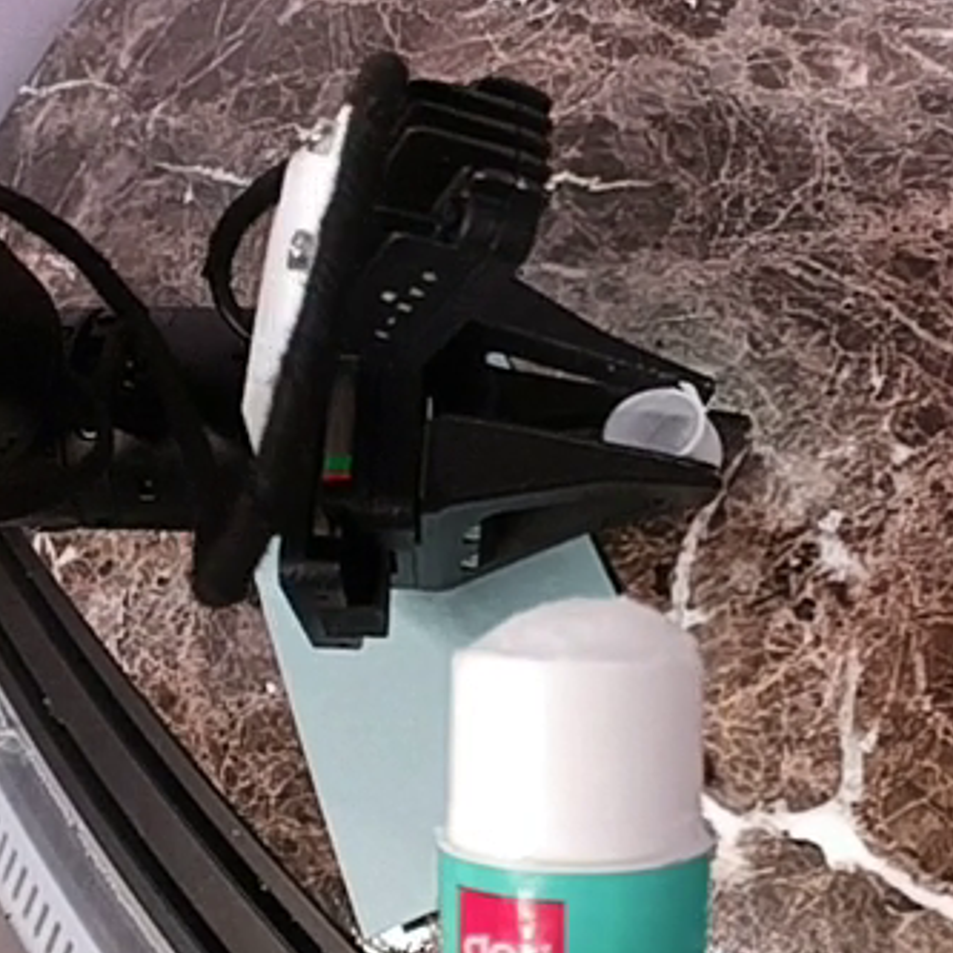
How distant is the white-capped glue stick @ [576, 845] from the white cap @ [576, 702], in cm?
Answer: 1.1 cm
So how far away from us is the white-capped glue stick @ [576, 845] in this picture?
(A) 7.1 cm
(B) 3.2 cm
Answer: A
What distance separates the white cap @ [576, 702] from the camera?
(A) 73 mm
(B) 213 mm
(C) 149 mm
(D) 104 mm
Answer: A
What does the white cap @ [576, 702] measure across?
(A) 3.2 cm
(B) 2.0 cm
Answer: B
